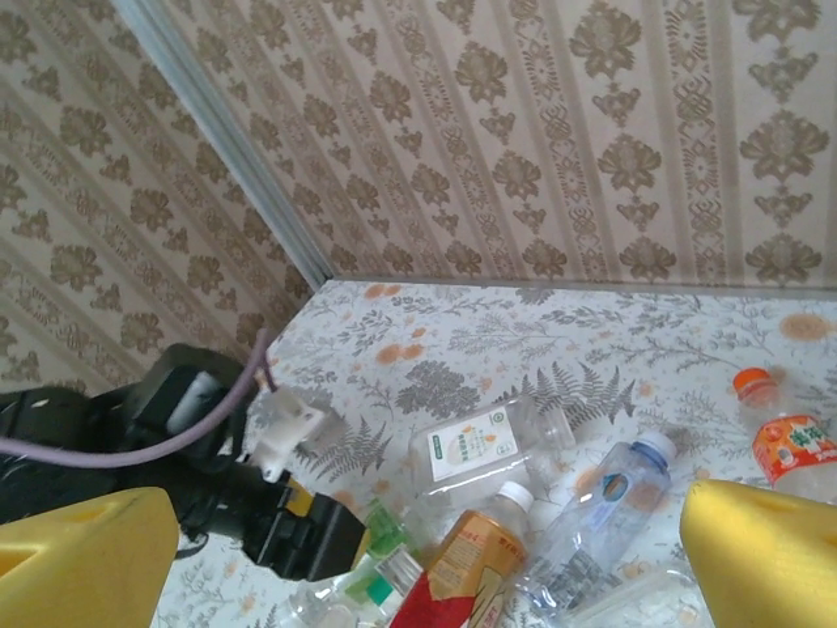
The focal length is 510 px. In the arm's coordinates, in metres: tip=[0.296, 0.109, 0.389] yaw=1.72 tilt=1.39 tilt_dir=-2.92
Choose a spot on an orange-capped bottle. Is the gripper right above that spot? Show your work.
Orange-capped bottle: pixel (794, 452)
Spot straight below the gripper: below the picture
Offset right in the picture ≈ 0.167 m
Offset up in the picture ≈ 0.183 m
Picture right, in the arm's axes = (cos(yaw), sin(yaw)) = (cos(1.72), sin(1.72)) = (-0.149, 0.989)
Picture up, in the arm's axes = (-sin(yaw), cos(yaw)) = (-0.989, -0.149)
Move = offset right × picture right + offset up × picture up = 0.167 × (-0.149, 0.989) + 0.183 × (-0.989, -0.149) = (-0.206, 0.138) m
Target = tip + move = (0.296, 0.109) + (-0.206, 0.138) = (0.090, 0.247) m
Distance to move = √((-0.206)² + 0.138²) = 0.248 m
Lined up (within 0.02 m)? 0.248 ≥ 0.02, so no
